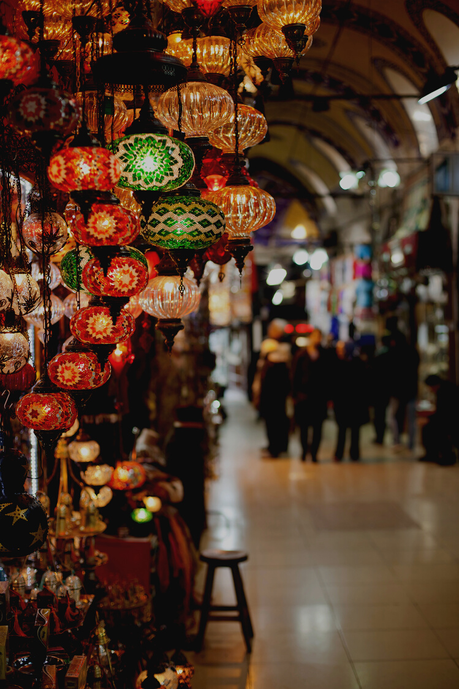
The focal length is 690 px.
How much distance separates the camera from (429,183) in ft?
29.6

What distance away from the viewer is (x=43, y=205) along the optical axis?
6.75ft

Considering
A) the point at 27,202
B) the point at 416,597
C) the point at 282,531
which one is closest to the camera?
the point at 27,202

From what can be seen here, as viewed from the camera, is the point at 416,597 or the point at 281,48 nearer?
the point at 281,48

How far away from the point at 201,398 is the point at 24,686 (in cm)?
521

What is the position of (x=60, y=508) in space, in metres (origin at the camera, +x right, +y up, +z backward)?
(-0.75, -0.73, -3.10)

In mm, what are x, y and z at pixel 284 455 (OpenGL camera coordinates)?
(751, -1531, -9547)

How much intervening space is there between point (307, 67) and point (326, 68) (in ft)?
0.94

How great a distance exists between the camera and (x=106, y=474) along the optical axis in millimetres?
3357

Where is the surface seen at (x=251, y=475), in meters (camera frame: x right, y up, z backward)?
(0.26, -1.55, -8.20)

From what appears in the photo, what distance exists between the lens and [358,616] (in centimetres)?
421

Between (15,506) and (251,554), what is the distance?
3.65m

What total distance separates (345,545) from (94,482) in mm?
2895

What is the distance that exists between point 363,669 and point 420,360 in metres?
6.74

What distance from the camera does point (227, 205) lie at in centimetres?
240

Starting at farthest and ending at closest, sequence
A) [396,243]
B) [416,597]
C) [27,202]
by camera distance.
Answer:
[396,243]
[416,597]
[27,202]

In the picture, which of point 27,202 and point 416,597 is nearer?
point 27,202

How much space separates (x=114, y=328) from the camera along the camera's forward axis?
2109mm

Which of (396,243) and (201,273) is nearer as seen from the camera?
(201,273)

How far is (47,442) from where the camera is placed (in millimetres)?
2105

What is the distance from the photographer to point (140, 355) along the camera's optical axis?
413 centimetres

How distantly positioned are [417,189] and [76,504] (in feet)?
29.2

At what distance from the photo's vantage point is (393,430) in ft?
32.8
